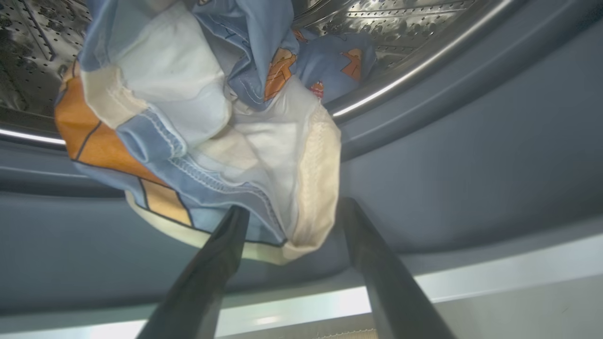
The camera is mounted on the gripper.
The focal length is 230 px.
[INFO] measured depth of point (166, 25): 0.11 m.
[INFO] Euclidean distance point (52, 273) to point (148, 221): 0.04 m.
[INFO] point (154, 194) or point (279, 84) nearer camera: Point (154, 194).
